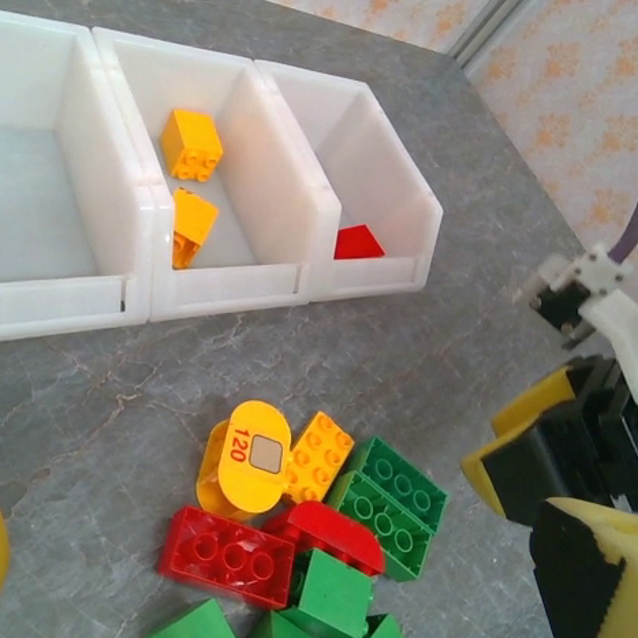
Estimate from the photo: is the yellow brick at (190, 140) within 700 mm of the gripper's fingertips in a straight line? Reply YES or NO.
YES
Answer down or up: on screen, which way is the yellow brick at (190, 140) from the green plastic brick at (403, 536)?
up
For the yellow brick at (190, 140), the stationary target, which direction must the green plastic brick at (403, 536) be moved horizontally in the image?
left
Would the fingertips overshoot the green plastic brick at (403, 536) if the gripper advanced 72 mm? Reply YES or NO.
NO
